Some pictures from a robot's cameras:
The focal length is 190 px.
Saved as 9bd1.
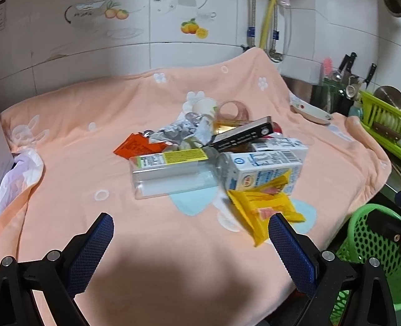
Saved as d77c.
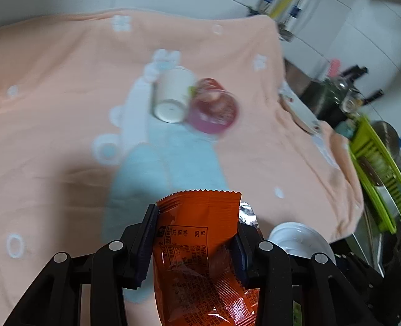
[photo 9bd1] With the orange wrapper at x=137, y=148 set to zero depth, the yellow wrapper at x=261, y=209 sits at -13.8 cm.
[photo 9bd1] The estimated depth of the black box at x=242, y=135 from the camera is 29.2 cm.
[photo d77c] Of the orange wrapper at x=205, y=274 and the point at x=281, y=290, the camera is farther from the orange wrapper at x=205, y=274.
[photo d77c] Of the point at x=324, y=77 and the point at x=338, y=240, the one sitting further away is the point at x=324, y=77.
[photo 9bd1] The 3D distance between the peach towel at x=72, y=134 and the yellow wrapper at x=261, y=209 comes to 46.0 cm.
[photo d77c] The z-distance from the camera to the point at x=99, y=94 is 28.1 cm.
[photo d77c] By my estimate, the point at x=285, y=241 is 18.5 cm from the camera.
